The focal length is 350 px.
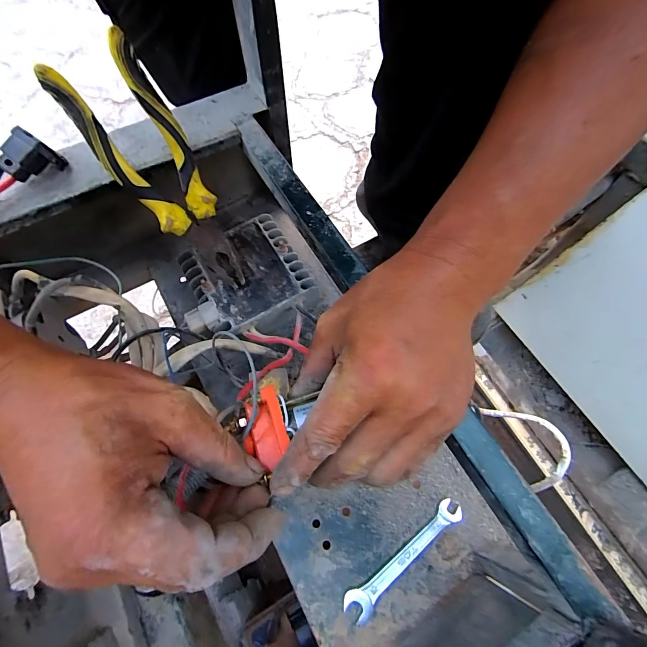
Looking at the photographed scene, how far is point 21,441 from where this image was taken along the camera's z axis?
5.32 inches

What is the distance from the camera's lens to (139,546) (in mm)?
125

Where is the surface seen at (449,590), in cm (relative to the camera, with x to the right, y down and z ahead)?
(9.9, 21.1, 27.2)

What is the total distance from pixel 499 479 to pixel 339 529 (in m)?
0.159

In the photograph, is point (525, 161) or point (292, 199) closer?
point (525, 161)

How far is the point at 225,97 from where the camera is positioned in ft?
1.030

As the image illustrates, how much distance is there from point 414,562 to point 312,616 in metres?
0.090

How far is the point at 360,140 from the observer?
1266 mm

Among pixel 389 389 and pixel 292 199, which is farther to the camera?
pixel 292 199

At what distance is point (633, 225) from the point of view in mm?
581

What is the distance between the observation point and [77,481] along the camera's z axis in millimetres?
125

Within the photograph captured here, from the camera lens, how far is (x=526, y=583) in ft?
0.694

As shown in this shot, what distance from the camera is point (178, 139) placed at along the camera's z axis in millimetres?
267

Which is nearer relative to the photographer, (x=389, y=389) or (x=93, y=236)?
(x=389, y=389)

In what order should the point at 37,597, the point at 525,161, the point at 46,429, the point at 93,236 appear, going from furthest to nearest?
the point at 93,236 > the point at 37,597 > the point at 525,161 > the point at 46,429

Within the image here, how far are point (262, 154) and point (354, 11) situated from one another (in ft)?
5.921

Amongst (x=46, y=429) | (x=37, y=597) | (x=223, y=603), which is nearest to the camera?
(x=46, y=429)

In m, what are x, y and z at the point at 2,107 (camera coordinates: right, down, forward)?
(-1.257, -0.845, 1.351)

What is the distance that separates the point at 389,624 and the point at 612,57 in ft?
1.237

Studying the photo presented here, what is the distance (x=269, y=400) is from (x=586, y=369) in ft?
2.236

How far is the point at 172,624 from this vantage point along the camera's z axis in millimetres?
283

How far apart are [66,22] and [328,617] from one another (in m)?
2.393

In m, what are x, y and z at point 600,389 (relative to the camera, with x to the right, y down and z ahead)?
(0.499, 0.118, 0.621)
